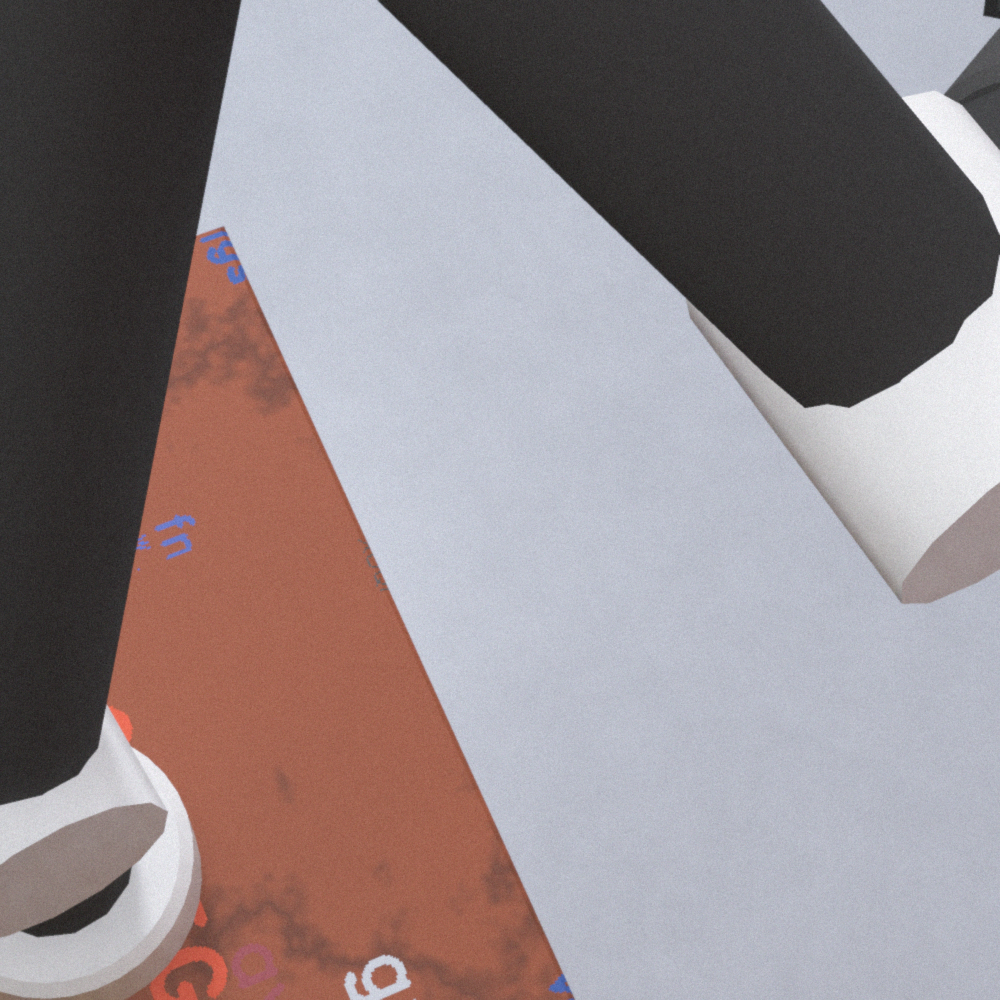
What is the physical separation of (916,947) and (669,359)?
20.19 inches

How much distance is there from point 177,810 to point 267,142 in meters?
1.246

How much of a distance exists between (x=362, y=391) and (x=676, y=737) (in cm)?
38.2

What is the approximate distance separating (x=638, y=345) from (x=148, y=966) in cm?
116.5

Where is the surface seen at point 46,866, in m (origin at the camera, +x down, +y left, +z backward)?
(0.099, 0.122, -0.591)

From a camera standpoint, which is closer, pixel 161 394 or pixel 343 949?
pixel 161 394

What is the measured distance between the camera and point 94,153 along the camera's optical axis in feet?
1.185

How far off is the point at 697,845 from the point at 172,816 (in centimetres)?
97.2

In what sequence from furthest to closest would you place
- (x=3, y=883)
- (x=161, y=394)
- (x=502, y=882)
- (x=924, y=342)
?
1. (x=502, y=882)
2. (x=3, y=883)
3. (x=161, y=394)
4. (x=924, y=342)

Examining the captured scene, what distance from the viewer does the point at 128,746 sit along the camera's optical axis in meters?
0.614

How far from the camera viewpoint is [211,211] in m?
1.853

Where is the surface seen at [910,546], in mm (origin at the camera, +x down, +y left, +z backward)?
(8, -74, -398)

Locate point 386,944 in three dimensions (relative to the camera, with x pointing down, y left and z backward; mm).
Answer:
(147, 38, -727)

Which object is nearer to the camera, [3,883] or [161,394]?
[161,394]

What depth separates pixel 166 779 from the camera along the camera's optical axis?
71.6 cm

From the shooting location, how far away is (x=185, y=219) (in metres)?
0.396

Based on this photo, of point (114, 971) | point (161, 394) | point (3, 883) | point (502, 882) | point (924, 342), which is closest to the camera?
point (924, 342)

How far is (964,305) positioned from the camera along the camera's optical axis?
1.276 ft

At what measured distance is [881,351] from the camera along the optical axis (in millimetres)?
387

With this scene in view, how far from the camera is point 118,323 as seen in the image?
40.5 cm

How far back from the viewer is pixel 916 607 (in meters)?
1.717

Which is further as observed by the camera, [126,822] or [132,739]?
[132,739]

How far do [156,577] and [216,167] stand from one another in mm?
1141
